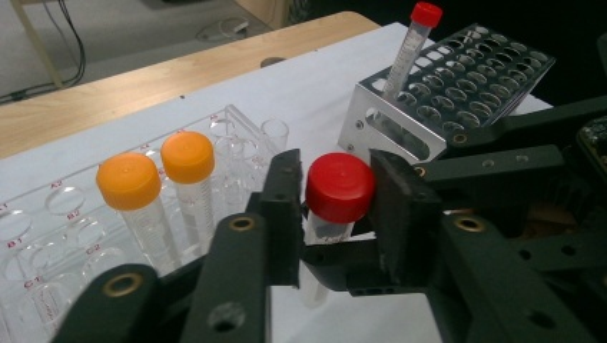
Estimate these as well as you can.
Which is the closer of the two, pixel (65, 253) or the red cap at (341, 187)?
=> red cap at (341, 187)
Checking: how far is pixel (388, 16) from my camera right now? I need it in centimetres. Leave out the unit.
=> 113.4
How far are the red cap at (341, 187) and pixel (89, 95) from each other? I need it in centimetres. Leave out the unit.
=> 36.7
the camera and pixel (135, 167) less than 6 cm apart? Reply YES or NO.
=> NO
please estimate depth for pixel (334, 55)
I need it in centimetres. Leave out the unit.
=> 43.4
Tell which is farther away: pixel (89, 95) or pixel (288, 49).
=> pixel (288, 49)
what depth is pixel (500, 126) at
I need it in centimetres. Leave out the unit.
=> 12.3
